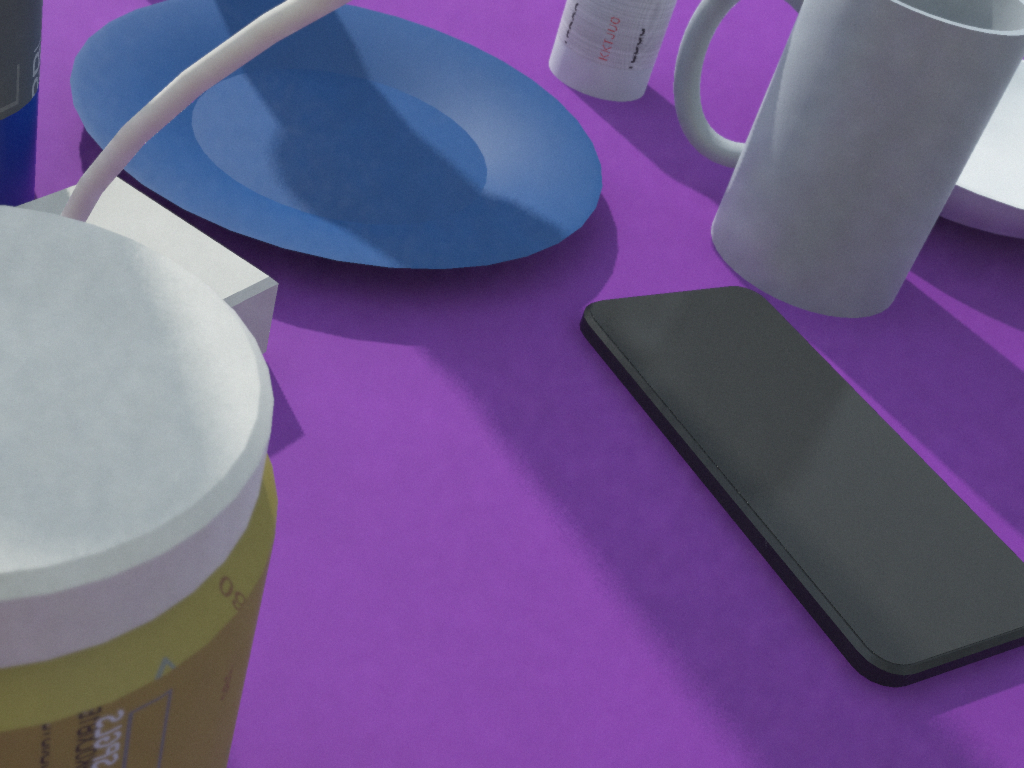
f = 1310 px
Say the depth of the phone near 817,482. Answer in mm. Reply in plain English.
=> The range from the camera to the phone near 817,482 is 383 mm.
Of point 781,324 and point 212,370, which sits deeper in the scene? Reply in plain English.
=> From the camera's viewpoint, the farther of point 781,324 and point 212,370 is point 781,324.
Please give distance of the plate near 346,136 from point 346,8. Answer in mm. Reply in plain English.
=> distance from the plate near 346,136 to point 346,8 is roughly 87 mm
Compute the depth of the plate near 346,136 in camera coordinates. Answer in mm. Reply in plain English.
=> The depth of the plate near 346,136 is 478 mm.
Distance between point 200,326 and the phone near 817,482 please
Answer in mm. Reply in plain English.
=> The Euclidean distance from point 200,326 to the phone near 817,482 measures 249 mm.
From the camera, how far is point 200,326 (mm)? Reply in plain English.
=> Seen from the camera, point 200,326 lies at a depth of 174 mm.
